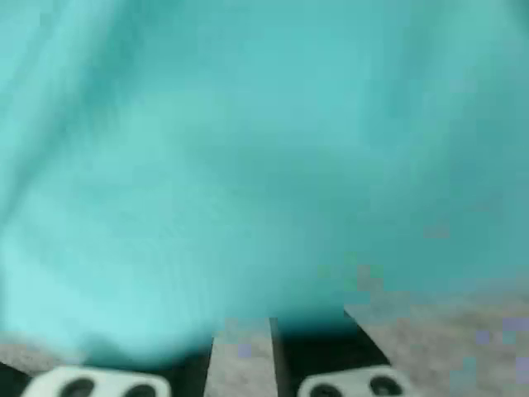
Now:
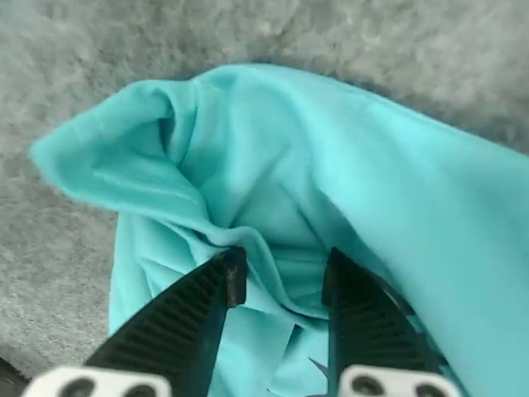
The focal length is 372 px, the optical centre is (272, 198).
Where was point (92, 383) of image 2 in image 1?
on the gripper
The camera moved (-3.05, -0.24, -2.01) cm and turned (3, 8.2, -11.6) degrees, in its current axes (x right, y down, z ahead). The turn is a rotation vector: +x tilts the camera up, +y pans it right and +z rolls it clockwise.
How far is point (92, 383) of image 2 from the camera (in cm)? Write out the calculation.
In image 1: it moves with the camera, so can't triangulate
Depth by eye ≈ 7.1 cm
